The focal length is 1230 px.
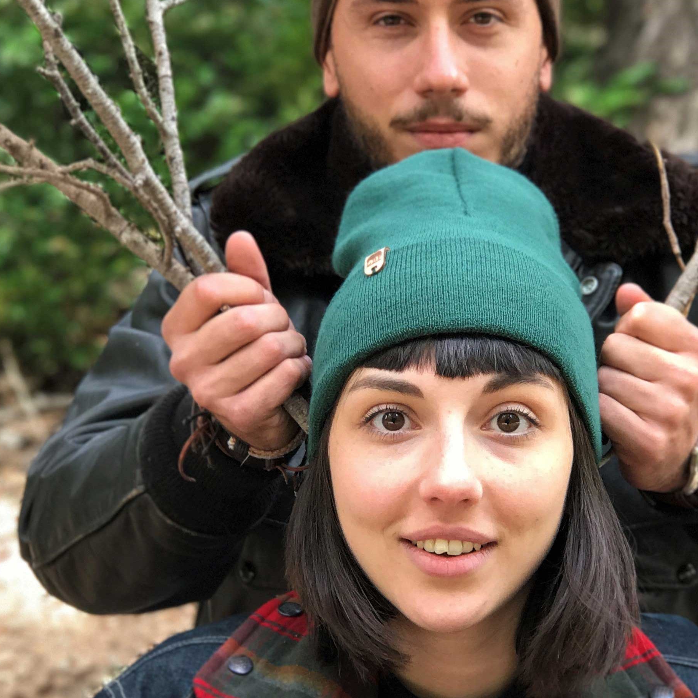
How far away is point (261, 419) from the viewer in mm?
1944

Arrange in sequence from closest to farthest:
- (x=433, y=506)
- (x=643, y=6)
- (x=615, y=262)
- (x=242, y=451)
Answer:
(x=433, y=506) < (x=242, y=451) < (x=615, y=262) < (x=643, y=6)

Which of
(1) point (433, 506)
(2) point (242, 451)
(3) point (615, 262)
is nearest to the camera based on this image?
(1) point (433, 506)

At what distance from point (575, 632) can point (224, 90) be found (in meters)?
4.71

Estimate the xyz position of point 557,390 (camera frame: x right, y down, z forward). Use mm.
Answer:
(300, 60, 1757)

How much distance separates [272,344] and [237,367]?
0.06 meters

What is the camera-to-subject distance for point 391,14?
8.29 ft

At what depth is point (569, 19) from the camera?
6.25 metres

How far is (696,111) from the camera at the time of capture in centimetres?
536

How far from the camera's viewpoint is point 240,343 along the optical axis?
74.8 inches

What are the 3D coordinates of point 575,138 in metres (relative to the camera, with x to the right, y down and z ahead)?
(0.49, -0.46, 2.62)

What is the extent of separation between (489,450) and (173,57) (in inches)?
140

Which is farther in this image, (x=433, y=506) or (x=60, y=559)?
(x=60, y=559)

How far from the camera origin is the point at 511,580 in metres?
1.76

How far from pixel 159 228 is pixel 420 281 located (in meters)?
0.54

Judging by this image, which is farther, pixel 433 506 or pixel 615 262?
pixel 615 262

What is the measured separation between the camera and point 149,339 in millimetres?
2643

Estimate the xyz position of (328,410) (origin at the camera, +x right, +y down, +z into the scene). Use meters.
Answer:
(-0.03, 0.09, 1.84)

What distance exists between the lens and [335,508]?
1.85 metres

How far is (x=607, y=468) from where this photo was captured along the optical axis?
2376mm

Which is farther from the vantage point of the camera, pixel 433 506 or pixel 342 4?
pixel 342 4

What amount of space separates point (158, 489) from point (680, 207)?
1146 millimetres

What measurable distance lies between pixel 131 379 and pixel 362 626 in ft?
3.35
